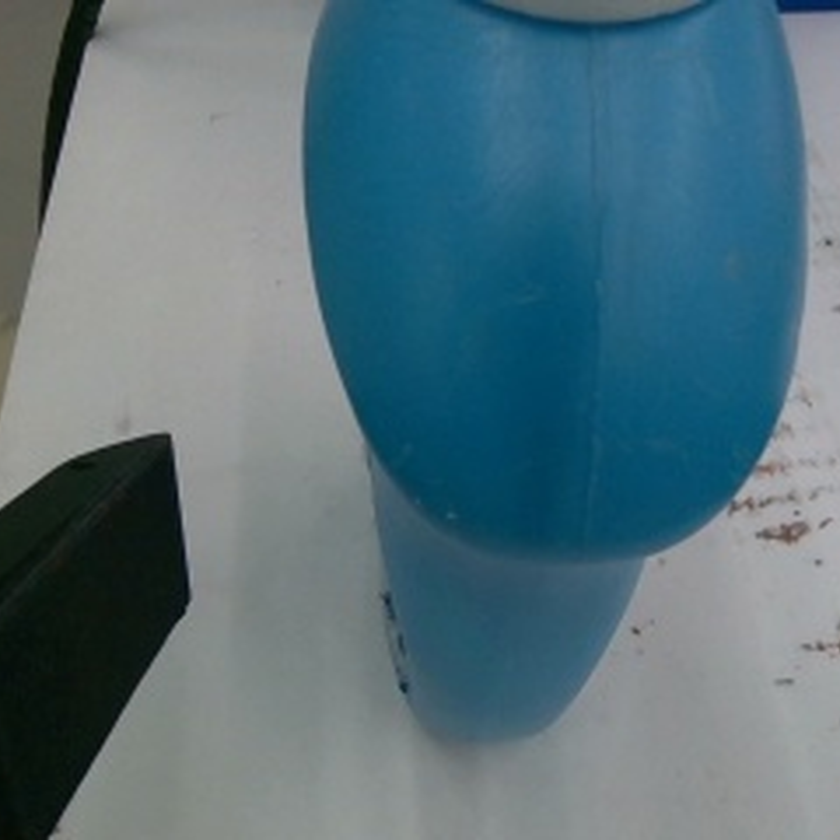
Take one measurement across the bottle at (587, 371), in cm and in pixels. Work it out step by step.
True span ≈ 4.3 cm
Opposite edges: (341, 371), (792, 371)
Span in the image = 792 − 341 = 451 px
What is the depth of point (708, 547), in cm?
22.4
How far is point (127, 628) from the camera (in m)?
0.081
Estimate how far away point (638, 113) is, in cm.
6.2
